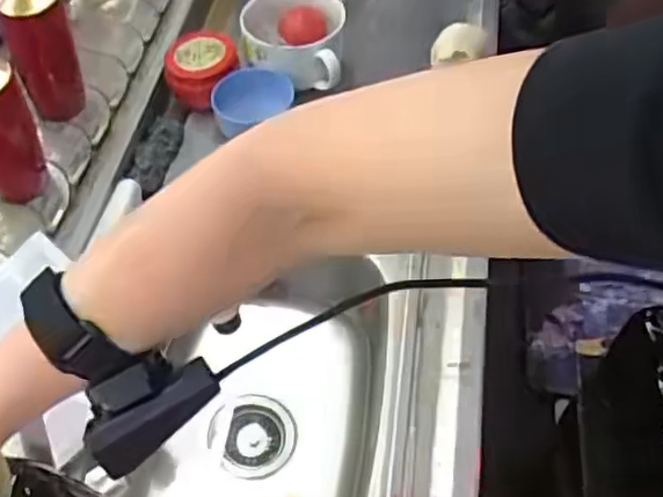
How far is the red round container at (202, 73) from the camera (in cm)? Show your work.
Endpoints: (202, 30), (202, 112)
Actual size: about 11.6 cm
Apparent size = 112 - 30 = 82 px
Focal length: about 700 px
Distance from the camera = focal length * actual size / apparent size = 700 * 11.6 / 82 = 99.0 cm
